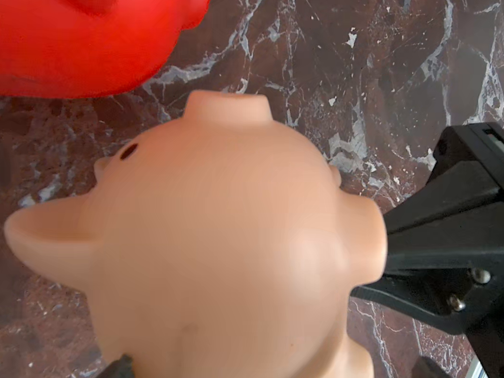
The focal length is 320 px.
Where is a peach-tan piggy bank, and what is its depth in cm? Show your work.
Location: (217, 246)
Endpoints: (130, 355), (339, 184)
Span in pixels = √((339 - 130)² + (355 - 184)²) = 270 px
True span ≈ 7.7 cm
Depth = focal length × true span / span in pixels = 320 × 7.7 / 270 = 9.1 cm
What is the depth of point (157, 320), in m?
0.087
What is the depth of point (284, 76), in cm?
21.5
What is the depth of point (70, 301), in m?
0.154
